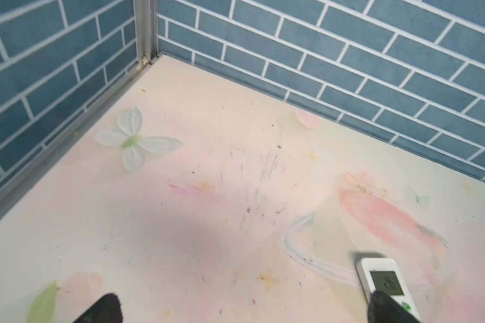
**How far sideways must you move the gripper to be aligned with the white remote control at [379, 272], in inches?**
7.0 in to the right or so.

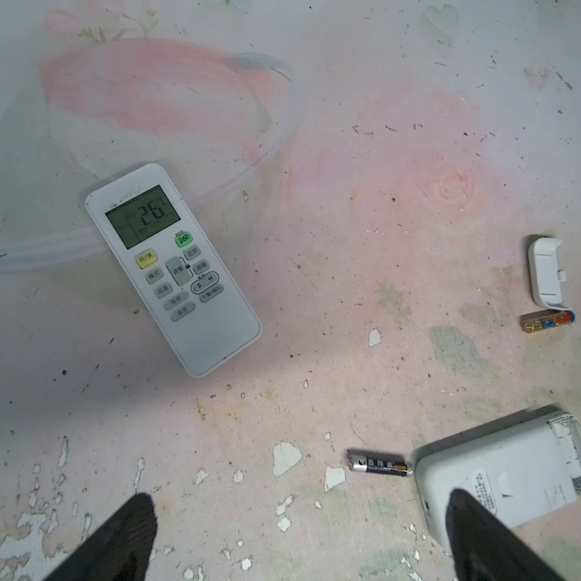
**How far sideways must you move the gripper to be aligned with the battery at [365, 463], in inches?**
1.9 in to the right or so.

